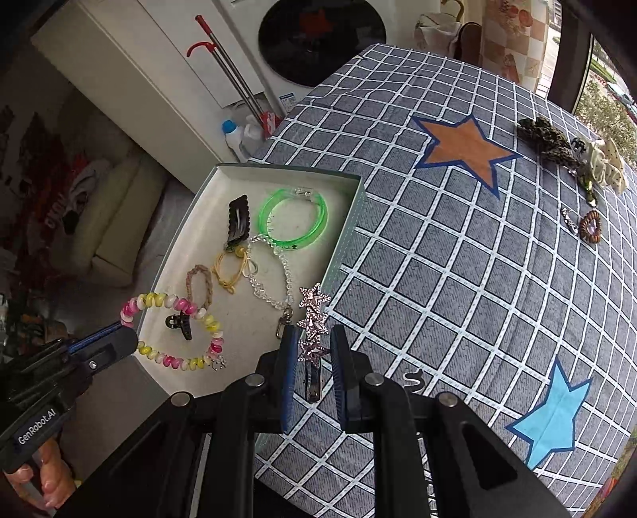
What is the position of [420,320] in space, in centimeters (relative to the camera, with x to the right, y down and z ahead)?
(9.7, 4.4, 20.1)

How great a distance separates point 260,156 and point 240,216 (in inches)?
4.37

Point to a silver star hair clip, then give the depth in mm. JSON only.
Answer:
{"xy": [314, 315], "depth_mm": 131}

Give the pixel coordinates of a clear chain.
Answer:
(271, 279)

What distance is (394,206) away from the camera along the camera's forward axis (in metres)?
0.242

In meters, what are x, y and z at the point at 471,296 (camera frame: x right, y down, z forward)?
(0.149, 0.023, 0.193)

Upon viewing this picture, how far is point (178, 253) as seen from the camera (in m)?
0.294

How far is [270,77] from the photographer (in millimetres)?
802

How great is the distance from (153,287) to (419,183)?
1.143 ft

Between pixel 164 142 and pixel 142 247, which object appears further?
pixel 142 247

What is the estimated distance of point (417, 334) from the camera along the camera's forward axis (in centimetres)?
19.8

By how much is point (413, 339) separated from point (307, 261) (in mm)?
128

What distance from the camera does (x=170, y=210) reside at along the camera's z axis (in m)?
1.245

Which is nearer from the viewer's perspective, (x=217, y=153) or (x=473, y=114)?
(x=473, y=114)

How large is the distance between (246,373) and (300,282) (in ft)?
0.356

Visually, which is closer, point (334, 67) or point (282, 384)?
point (282, 384)

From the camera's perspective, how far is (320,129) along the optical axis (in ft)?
1.042

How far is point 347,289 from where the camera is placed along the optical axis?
0.757 feet

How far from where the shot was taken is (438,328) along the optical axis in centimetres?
19.4
